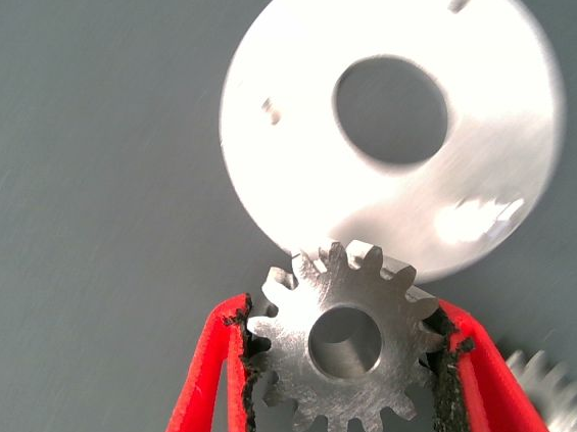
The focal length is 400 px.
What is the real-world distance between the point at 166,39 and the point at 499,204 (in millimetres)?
155

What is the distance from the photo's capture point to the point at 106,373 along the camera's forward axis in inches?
6.20

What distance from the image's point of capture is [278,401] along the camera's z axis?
0.08 metres

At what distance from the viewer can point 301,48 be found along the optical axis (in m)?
0.16

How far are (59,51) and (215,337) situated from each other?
157 mm

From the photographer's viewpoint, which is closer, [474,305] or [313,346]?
[313,346]

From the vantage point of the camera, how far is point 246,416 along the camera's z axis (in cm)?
6.8

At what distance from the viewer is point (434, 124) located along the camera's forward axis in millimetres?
162

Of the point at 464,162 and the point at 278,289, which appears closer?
the point at 278,289

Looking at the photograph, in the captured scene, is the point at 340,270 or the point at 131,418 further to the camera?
the point at 131,418

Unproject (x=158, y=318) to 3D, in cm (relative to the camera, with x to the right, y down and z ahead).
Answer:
(-5.1, 4.1, 15.9)

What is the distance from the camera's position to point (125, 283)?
0.528 ft

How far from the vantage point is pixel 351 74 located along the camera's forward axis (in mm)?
165

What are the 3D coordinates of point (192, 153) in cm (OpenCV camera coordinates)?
(-4.0, -2.6, 16.5)

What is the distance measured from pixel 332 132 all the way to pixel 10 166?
135 millimetres

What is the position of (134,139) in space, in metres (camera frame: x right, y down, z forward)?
(-0.064, -0.032, 0.167)

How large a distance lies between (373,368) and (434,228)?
89 mm

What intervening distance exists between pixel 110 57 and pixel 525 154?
0.582 ft

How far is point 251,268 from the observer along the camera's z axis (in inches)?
6.28

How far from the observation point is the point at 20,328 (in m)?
0.16

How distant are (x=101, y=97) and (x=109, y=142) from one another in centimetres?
2.0
